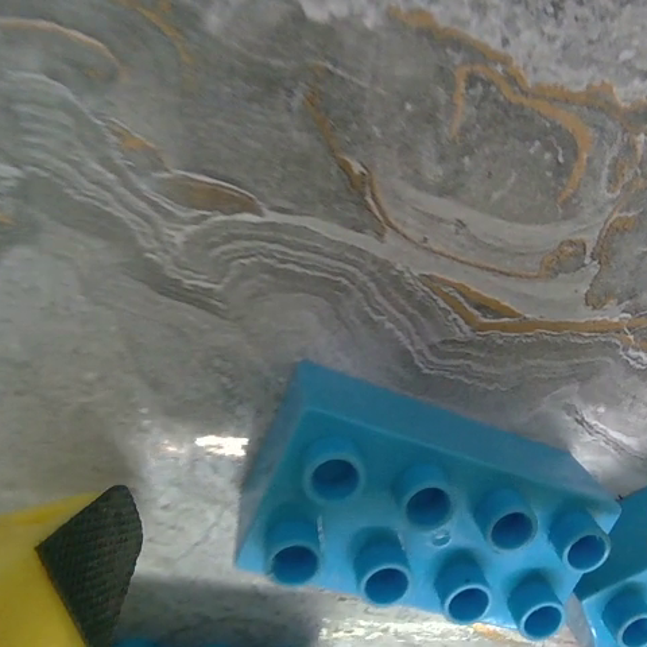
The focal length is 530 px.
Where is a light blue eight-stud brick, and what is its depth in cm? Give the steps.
Location: (430, 512)
Opposite edges: (397, 602), (460, 417)
Size in the image = sqrt((460 - 397)**2 + (602 - 417)**2) = 195 px
Actual size ~ 3.4 cm
Depth = focal length * actual size / size in the image = 530 * 3.4 / 195 = 9.2 cm
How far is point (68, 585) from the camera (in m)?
0.076
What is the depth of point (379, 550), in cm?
8.7
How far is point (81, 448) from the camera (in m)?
0.095
